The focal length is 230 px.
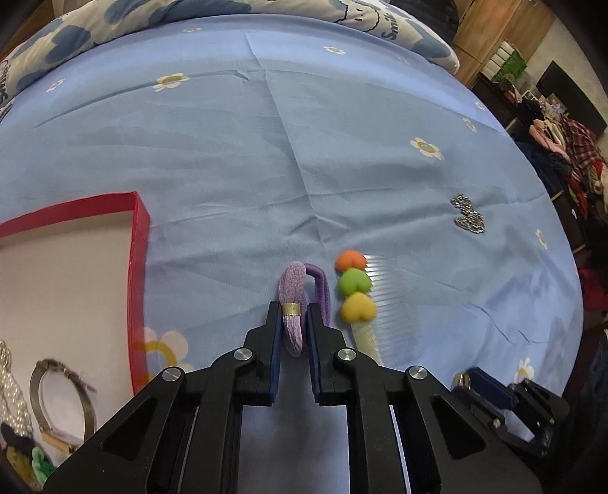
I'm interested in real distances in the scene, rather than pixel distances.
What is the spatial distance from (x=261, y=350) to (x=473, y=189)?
1.057ft

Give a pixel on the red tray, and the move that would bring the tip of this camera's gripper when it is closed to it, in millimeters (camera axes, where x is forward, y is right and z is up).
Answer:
[138, 242], offset (-21, -86, 39)

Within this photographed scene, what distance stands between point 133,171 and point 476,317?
0.314 metres

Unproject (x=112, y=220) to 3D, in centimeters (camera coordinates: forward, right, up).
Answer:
(12.6, -12.5, 2.0)

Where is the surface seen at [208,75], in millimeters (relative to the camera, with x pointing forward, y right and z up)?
(218, -106, 217)

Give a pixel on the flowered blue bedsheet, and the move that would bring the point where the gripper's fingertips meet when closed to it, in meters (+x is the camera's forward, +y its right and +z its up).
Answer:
(304,159), offset (0.051, 0.010, 0.109)

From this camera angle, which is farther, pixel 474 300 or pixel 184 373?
pixel 474 300

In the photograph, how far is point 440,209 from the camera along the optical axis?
0.200m

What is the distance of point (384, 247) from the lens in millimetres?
164

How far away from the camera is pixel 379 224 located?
17.2cm

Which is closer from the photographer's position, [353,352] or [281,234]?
[353,352]

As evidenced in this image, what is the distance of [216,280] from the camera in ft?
0.428

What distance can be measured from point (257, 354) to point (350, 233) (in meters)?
0.111

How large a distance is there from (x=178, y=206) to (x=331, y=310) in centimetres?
12.1

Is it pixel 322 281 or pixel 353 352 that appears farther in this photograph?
pixel 322 281

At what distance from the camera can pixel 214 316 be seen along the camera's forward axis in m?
0.121

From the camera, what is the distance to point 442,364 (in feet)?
0.431

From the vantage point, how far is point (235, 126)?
0.607 feet

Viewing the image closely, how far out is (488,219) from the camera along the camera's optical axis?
0.221 m

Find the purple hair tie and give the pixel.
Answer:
(292, 293)
